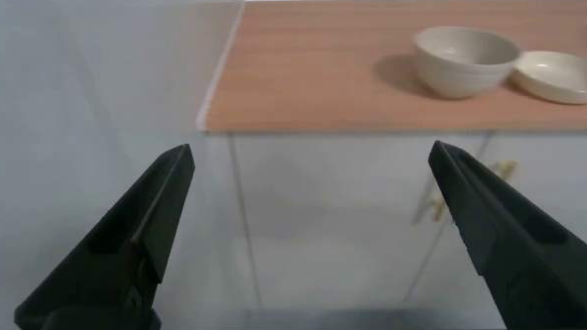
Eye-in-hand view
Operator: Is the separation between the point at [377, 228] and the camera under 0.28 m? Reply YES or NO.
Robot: NO
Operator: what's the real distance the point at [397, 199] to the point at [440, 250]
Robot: 21.9 cm
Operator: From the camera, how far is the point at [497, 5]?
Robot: 82.0 cm
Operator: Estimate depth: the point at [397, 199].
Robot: 57.2 cm
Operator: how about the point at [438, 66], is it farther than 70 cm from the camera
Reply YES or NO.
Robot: NO
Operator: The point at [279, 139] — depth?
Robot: 47.5 cm
